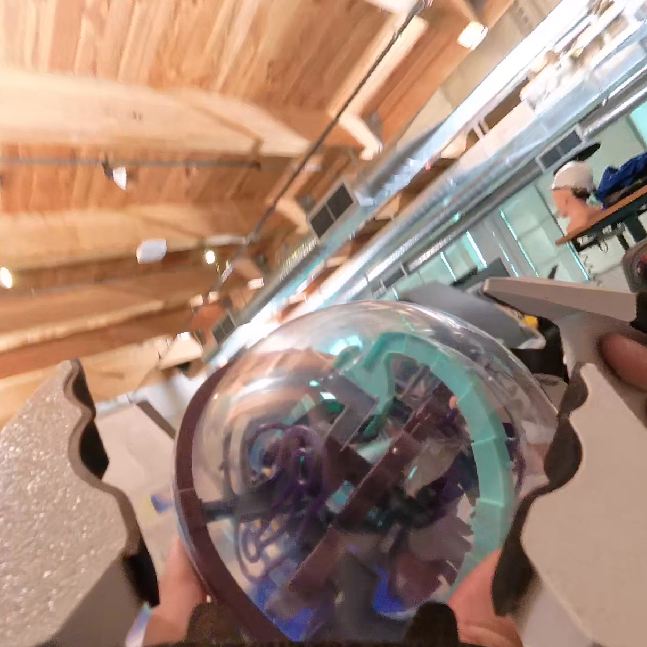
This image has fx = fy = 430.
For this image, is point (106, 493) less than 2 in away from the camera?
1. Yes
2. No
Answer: 2
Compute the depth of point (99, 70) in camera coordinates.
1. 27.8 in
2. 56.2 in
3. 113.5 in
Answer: 3
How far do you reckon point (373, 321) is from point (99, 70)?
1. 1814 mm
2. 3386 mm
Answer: 2
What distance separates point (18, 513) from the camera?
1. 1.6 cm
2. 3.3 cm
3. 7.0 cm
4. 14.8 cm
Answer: 3
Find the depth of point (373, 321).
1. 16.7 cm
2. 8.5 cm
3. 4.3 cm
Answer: 1
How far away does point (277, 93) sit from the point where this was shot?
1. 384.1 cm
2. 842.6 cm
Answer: 1
